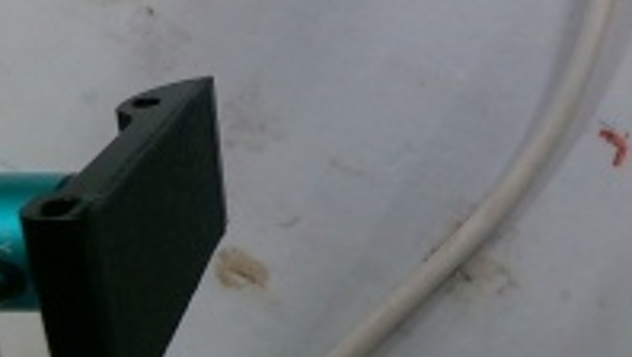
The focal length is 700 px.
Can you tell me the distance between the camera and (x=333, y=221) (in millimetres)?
203

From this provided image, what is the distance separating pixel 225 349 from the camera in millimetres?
211

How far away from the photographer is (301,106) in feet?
0.667

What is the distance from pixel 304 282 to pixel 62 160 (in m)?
0.080

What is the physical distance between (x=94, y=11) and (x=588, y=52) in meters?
0.145

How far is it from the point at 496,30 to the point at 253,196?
85mm

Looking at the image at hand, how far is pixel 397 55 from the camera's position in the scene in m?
0.198

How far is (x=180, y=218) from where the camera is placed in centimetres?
9.7

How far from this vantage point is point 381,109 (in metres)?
0.199

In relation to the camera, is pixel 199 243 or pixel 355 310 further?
pixel 355 310

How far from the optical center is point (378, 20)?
0.198m

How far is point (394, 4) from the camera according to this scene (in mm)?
197

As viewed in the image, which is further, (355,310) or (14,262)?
(355,310)

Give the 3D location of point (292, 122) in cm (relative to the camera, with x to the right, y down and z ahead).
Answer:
(-0.6, -1.6, 20.4)

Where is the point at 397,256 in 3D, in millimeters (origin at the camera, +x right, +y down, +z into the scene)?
(24, 22, 201)

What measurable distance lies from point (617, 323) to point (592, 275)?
0.015m

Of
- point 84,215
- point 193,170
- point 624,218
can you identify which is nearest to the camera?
point 84,215
